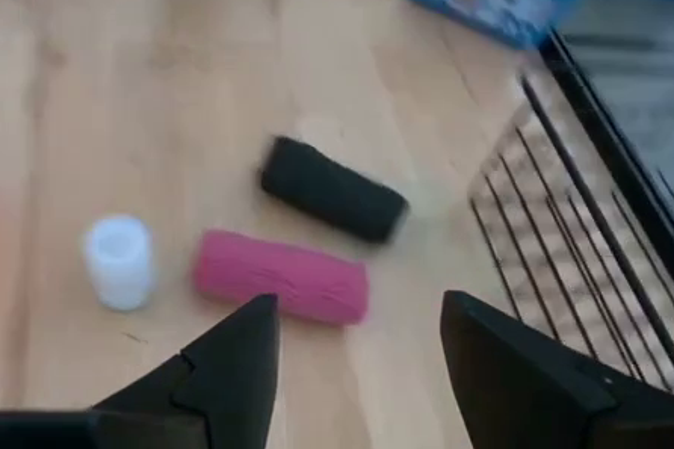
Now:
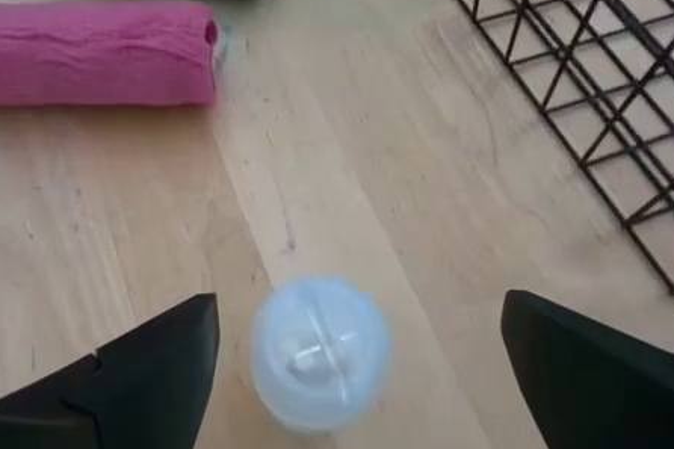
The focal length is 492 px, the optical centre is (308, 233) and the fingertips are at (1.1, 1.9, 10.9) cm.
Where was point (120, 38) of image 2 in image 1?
[322, 290]
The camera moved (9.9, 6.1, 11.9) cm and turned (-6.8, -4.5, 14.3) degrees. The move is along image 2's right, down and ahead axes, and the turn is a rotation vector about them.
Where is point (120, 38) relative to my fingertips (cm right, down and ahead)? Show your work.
Same point in image 1: (322, 290)
Lens distortion: small
Corrected for the turn = (322, 290) rotated by (6.8, 4.5, -14.3) degrees = (367, 222)
Parallax in x = 367 − 120 = 247 px
Pixels from centre = 367 − 308 = 59 px
Depth = (focal length × move right − pixels from centre × move ahead) / parallax = (492 × 9.9 − 59 × 11.9) / 247 = (4870.8 − 702.1) / 247 = 4168.7 / 247 = 16.9 cm
Right of the camera = (x − centre x) × depth / focal length = (120 − 308) × 16.9 / 492 = -6.5 cm
Down from the camera = (y − centre y) × depth / focal length = (38 − 233) × 16.9 / 492 = -6.7 cm
Offset = (right, down, depth) − fingertips = (-6.5, -6.7, 16.9) − (1.1, 1.9, 10.9) = (-7.6, -8.6, 6.0) cm
Would the fingertips close on that exact spot? no
